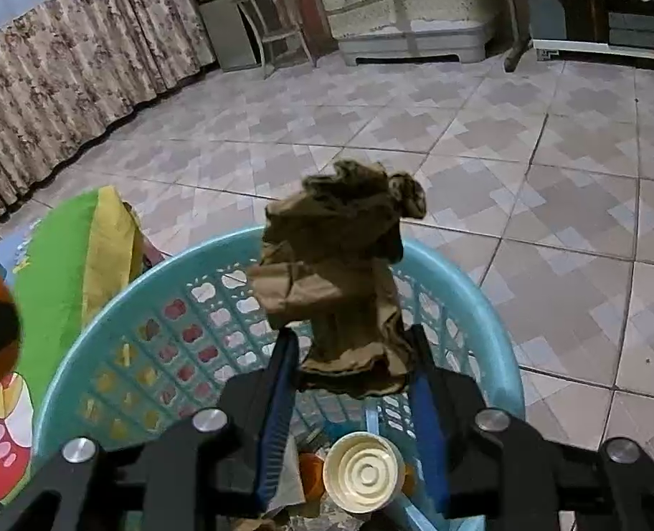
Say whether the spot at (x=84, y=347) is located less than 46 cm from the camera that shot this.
yep
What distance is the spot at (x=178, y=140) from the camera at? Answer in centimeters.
Close to 197 cm.
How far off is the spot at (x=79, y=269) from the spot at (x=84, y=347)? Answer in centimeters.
Somewhere around 16 cm.
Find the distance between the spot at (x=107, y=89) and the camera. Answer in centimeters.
Roughly 235 cm.
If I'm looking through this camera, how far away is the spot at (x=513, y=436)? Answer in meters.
Roughly 0.07 m from the viewpoint.
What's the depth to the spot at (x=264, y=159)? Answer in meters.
Somewhere near 1.52 m.
